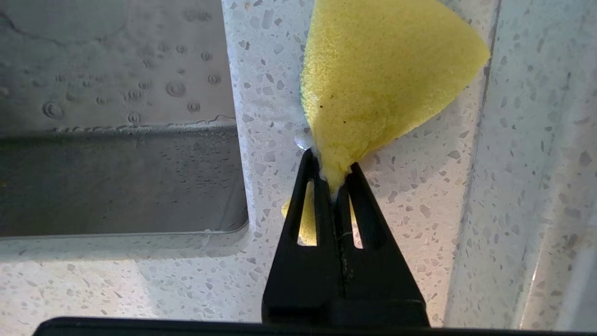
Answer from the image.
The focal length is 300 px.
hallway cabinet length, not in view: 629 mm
Distance between the sponge at <382, 79> and the point at <34, 69> please
[cm] 39.6 centimeters
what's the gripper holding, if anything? a yellow sponge or cloth
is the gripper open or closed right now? It's mostly closed, with the fingertips pinched together.
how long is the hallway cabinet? 629 mm
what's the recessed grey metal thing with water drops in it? a sink basin
How far away from the viewer does the point at <103, 264> sit, in cm? 15.8 centimeters
which of the point at <161, 268> and the point at <119, 81> does the camera see from farther away the point at <119, 81>
Order the point at <465, 271> and the sponge at <382, 79> by distance to the camera: which is closest? the sponge at <382, 79>
